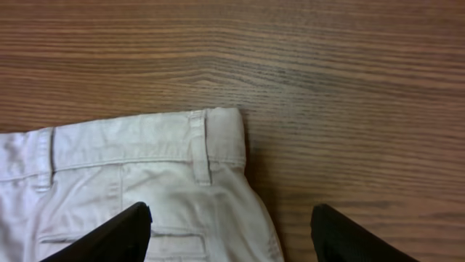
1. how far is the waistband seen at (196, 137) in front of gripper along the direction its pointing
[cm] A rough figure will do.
9
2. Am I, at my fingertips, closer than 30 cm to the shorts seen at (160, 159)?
Yes
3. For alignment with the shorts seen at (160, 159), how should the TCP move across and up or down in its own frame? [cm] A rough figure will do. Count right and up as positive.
[-6, -3]
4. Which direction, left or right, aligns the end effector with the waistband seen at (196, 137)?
left
